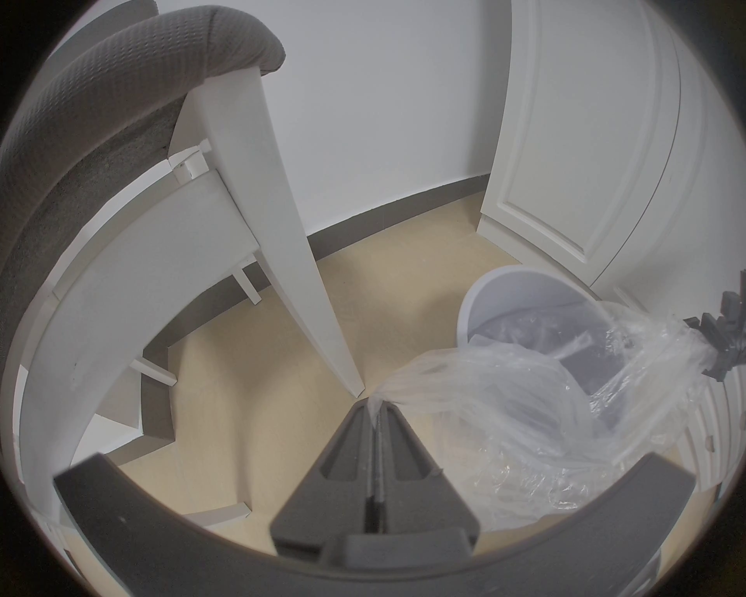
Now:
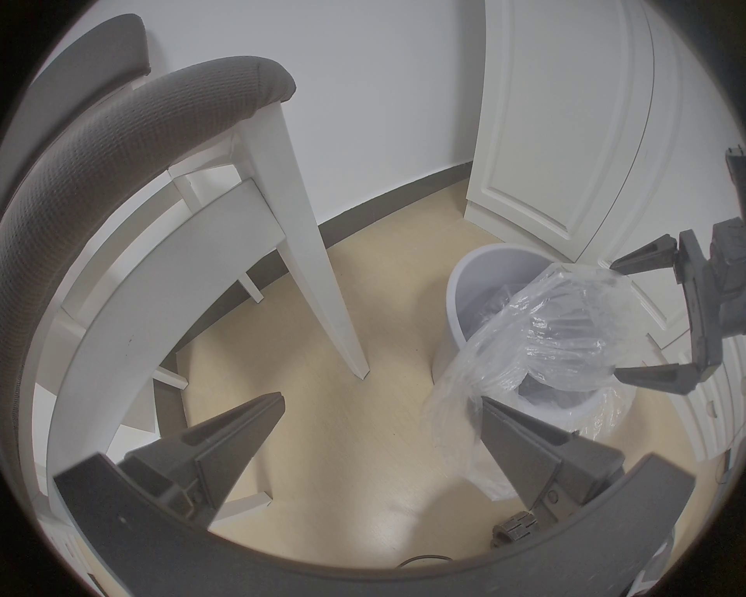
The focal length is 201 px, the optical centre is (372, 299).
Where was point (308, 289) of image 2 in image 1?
[293, 308]
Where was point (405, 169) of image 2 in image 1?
[418, 177]
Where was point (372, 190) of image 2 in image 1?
[383, 196]
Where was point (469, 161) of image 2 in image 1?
[486, 173]
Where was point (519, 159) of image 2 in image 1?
[539, 175]
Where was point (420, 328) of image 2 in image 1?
[422, 347]
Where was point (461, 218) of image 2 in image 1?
[473, 232]
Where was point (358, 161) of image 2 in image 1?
[370, 165]
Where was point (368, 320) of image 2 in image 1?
[368, 333]
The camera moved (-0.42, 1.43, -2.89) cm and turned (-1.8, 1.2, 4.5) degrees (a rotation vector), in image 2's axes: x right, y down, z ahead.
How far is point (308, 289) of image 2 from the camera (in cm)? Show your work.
Same point in image 1: (293, 308)
Lens distortion: small
Corrected for the turn = (293, 308) rotated by (1.8, -1.2, -4.5) degrees = (289, 308)
Shift in x = 289 - 308 = -19 px
Pixels from centre = 289 - 372 = -83 px
Depth = (focal length × move right - pixels from centre × move ahead) / shift = (201 × (-0.42) - (-83) × (-2.89)) / (-19) = (-84.42 - 239.87) / (-19) = -324.29 / (-19) = 17.1 cm
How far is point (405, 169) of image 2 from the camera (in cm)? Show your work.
Same point in image 1: (418, 177)
Lens distortion: too large to triangulate
Estimated depth ≈ 63.5 cm
